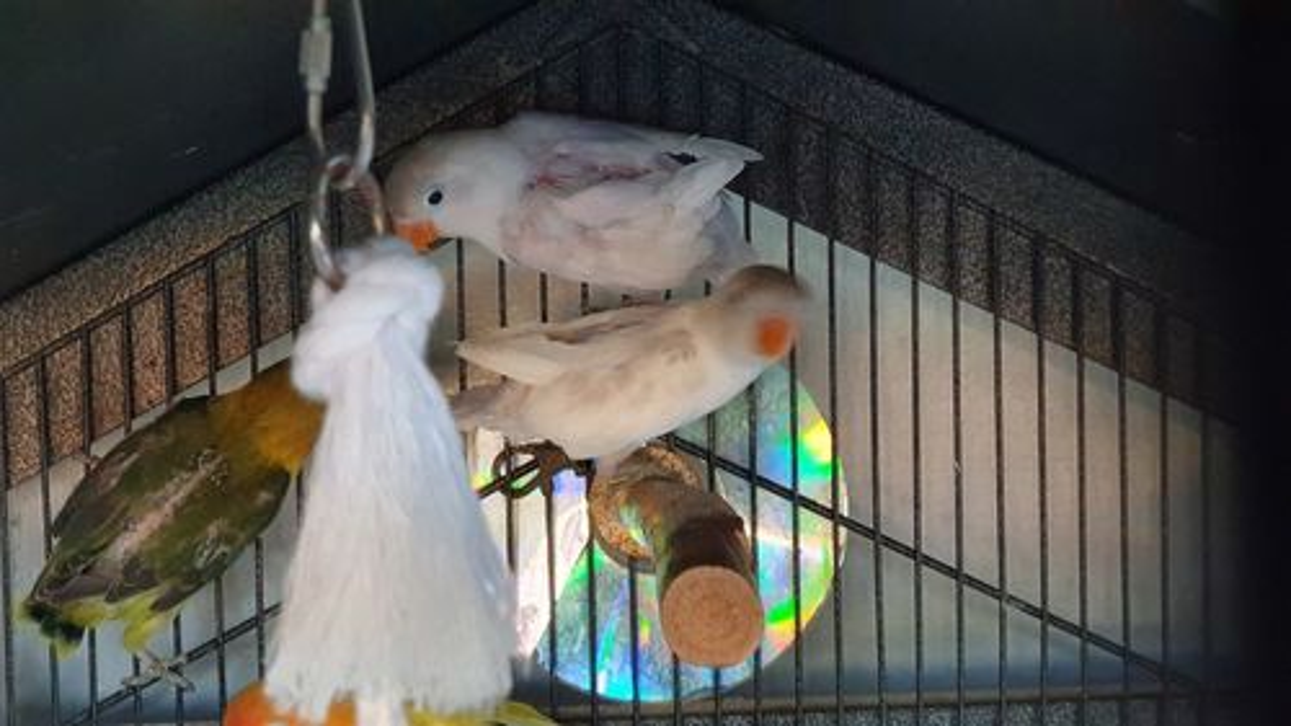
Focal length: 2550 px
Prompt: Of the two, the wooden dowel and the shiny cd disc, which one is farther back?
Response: the shiny cd disc

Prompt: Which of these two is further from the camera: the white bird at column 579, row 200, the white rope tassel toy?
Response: the white bird

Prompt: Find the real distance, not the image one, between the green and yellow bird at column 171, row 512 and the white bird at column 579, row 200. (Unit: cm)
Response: about 16.8 cm

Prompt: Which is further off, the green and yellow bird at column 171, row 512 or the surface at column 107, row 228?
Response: the surface at column 107, row 228

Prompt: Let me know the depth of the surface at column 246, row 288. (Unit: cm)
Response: about 89.4 cm

